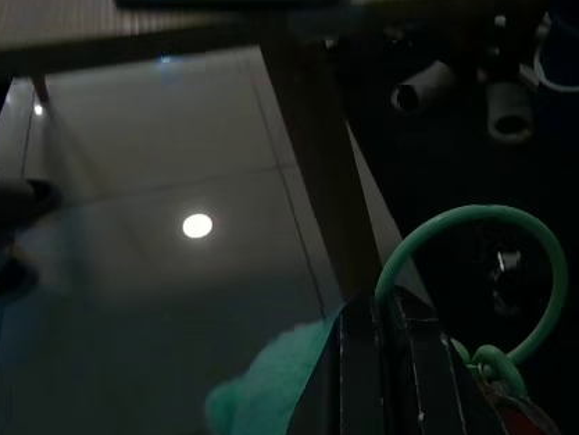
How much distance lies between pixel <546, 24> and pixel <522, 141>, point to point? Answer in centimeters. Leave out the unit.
26.0
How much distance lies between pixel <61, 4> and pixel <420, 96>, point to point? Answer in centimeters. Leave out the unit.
118.4
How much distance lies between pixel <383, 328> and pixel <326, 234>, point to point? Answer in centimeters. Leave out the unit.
42.5
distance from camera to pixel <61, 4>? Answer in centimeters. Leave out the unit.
27.6
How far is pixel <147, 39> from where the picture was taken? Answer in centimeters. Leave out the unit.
24.6
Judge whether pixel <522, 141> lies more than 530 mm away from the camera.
Yes
